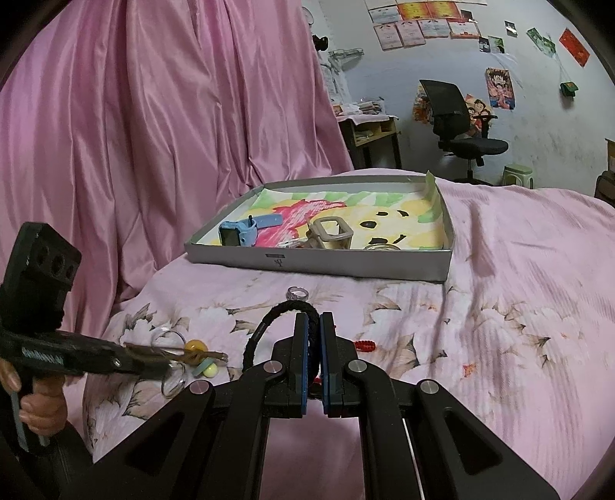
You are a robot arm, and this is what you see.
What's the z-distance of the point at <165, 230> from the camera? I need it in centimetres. 51.4 centimetres
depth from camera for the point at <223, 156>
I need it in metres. 0.632 metres
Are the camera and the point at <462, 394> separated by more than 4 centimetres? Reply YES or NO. YES
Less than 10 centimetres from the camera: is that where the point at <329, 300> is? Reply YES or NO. NO
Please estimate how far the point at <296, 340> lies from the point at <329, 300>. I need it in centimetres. 11.9 centimetres
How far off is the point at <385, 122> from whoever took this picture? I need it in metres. 1.555 metres
